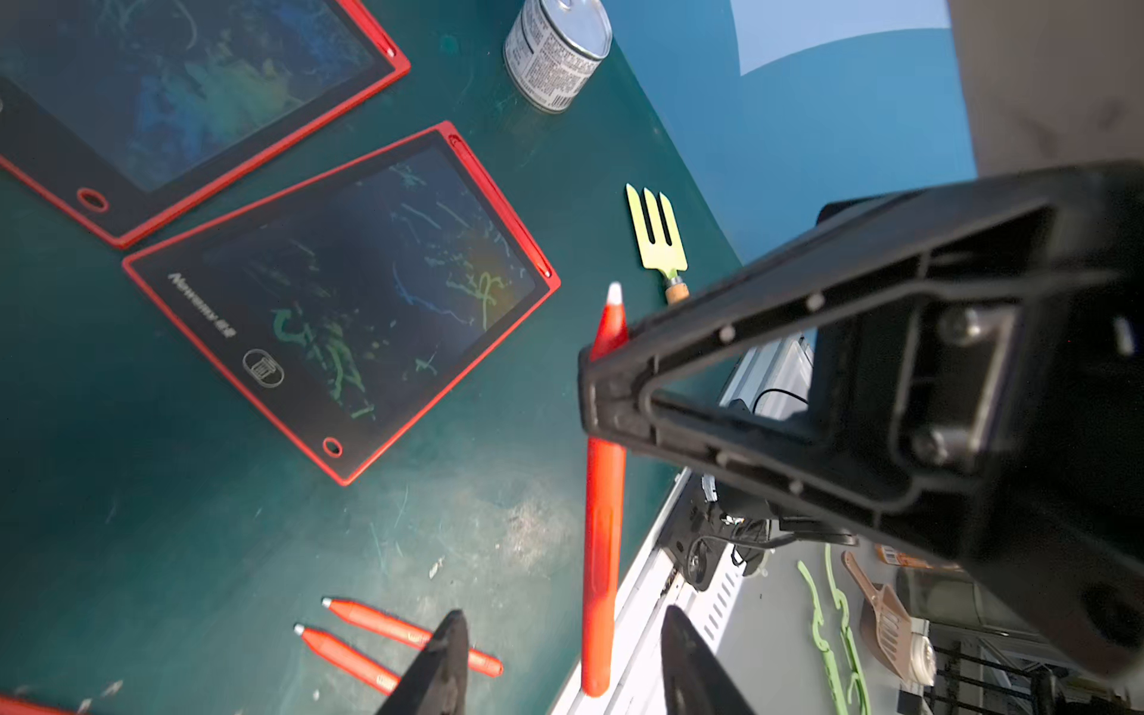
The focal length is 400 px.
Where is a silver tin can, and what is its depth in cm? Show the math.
Position in the image: (556, 50)
Edges: (512, 26), (597, 68)
Size in pixels = √((597 − 512)² + (68 − 26)²) = 95 px
True size ≈ 7.4 cm
Distance = focal length × true size ÷ size in pixels = 400 × 7.4 ÷ 95 = 31.2 cm
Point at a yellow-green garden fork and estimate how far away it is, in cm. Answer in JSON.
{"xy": [659, 235], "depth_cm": 42.2}
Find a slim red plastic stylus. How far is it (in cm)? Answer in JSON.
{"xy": [600, 544], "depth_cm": 10.9}
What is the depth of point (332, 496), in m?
0.221
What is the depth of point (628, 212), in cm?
40.8
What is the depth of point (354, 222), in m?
0.251
